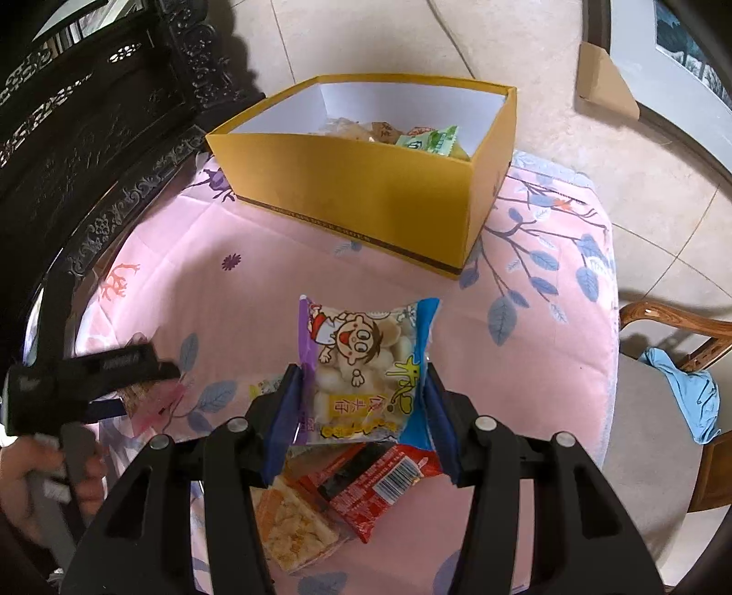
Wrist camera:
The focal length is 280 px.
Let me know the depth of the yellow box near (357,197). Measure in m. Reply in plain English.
The range from the camera to the yellow box near (357,197) is 0.227m.
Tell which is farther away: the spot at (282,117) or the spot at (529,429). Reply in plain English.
Of the spot at (282,117) and the spot at (529,429), the camera is farther from the spot at (282,117).
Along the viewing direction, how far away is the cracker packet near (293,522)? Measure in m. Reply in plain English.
Relative to the camera, the cracker packet near (293,522) sits at a depth of 0.129m.
